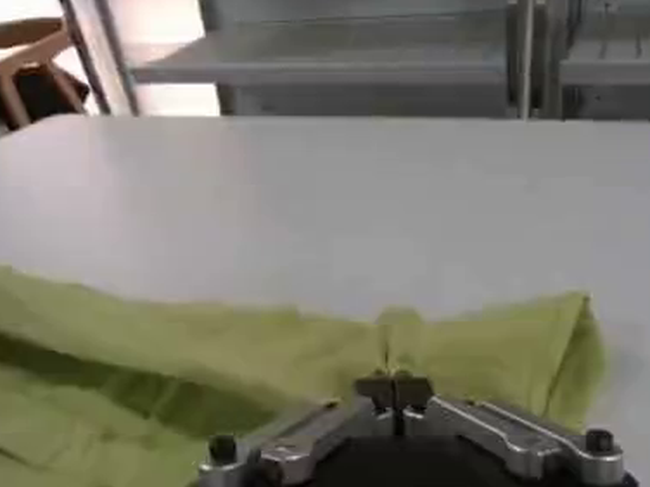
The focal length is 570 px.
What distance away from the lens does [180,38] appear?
1973mm

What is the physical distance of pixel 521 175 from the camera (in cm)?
48.9

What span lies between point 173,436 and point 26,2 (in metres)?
2.52

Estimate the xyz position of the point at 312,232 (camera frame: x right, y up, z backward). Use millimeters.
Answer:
(-9, 9, -466)

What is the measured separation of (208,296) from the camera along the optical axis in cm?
41.1

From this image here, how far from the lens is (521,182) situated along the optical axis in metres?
0.48

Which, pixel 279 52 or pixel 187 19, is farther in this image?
pixel 187 19

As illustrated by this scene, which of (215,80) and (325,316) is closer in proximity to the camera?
(325,316)

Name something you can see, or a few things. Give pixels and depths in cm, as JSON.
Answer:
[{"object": "T-shirt", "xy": [80, 370], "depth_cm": 36.1}]

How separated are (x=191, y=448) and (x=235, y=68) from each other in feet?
3.61

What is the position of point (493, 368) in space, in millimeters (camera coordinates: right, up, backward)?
(88, -65, -288)

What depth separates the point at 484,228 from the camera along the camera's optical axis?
0.42 meters

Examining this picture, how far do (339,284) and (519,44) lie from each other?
0.67 meters

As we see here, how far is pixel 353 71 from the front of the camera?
1.15 metres

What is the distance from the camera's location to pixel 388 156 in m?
0.57

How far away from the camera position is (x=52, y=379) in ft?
1.18

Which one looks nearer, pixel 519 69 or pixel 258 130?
pixel 258 130

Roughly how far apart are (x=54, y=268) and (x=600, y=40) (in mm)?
1007
